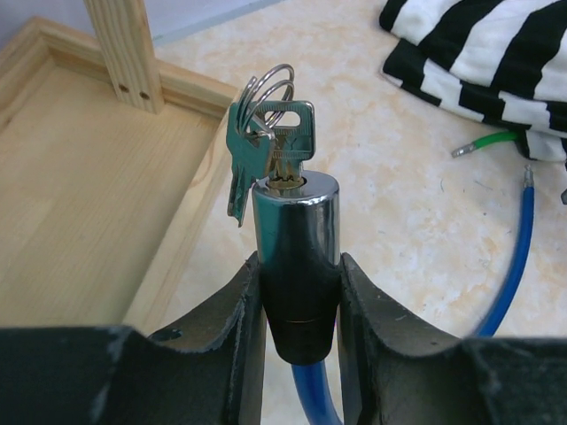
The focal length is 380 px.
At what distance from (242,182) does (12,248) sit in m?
0.322

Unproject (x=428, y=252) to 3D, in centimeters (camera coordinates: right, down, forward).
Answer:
(15.5, 4.3, 40.0)

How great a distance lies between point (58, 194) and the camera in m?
0.371

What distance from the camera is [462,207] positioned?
429 mm

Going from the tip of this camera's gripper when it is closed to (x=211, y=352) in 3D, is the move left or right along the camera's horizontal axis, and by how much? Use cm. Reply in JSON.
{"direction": "left", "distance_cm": 1.8}

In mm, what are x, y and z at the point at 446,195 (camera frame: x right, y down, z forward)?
(190, -20, 434)

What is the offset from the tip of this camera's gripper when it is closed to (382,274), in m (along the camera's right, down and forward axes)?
(0.093, 0.044, 0.234)

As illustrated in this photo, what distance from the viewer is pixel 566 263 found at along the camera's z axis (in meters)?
0.416

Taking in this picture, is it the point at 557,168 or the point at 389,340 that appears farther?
the point at 557,168

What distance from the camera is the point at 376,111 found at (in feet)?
1.554

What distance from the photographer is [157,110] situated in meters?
0.419

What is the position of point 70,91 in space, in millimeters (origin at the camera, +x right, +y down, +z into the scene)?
(-229, -130, 420)

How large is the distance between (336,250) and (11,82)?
16.24 inches

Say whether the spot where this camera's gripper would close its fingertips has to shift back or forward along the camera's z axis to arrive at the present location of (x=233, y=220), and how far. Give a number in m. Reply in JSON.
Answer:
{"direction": "forward", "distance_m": 0.239}

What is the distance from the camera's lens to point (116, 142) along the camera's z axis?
402 mm

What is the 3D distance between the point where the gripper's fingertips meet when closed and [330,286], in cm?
3.7

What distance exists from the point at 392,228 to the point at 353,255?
0.056 m

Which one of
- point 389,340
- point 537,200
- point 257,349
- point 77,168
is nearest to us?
point 389,340

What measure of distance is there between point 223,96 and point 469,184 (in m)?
0.299

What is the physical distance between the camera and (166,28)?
478 mm

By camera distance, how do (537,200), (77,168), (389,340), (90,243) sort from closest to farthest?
(389,340), (90,243), (77,168), (537,200)

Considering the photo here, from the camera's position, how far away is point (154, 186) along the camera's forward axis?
0.387 metres

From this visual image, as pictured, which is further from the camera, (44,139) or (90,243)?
(44,139)

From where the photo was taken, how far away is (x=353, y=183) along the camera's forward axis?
42.4cm

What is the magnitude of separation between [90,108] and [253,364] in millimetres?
407

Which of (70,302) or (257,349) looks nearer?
(257,349)

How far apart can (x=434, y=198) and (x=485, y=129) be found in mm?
141
